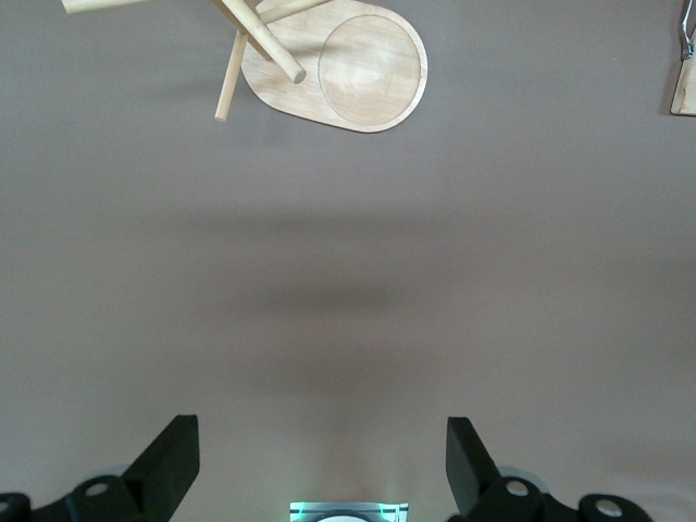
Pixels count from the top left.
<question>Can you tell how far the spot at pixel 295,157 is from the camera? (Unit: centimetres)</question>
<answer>Estimated at 52.3 cm.</answer>
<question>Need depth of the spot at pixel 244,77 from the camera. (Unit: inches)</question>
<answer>19.4 in, roughly.</answer>
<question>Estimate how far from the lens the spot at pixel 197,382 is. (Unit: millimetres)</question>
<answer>It's about 611 mm away.</answer>
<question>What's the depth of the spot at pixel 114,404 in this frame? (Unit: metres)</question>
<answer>It's roughly 0.617 m from the lens.</answer>
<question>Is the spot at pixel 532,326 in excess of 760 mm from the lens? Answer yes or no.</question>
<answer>No</answer>
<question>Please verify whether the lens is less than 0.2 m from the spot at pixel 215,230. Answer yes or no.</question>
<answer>No</answer>
